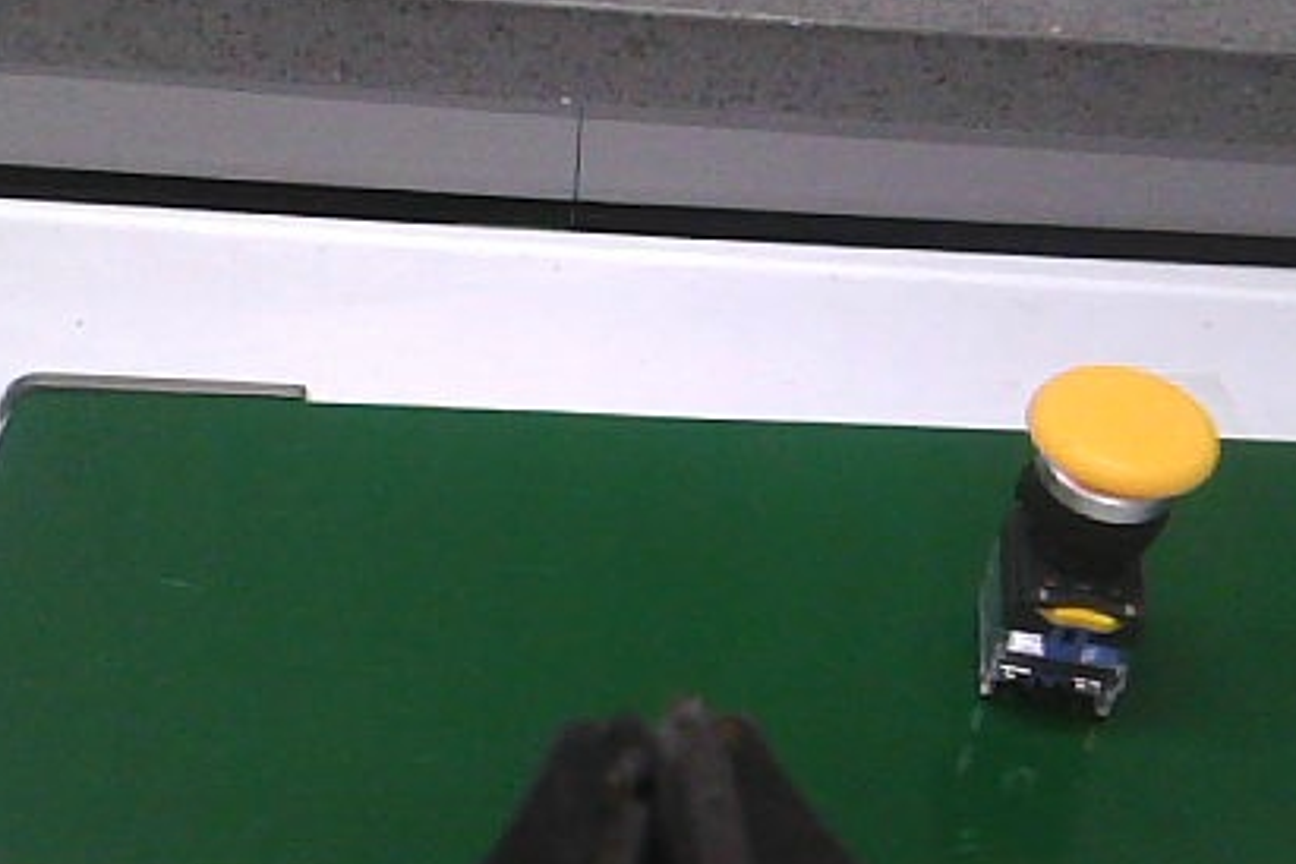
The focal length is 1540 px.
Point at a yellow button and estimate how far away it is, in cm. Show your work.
Pixel: (1127, 433)
Endpoints: (1032, 432), (1215, 432)
Apparent span = 1215 - 1032 = 183 px
Actual span ~ 3.8 cm
Distance from the camera = focal length * actual span / apparent span = 1540 * 3.8 / 183 = 32.0 cm
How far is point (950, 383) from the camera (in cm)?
55.7
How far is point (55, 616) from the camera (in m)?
0.354
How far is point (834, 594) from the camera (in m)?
0.378
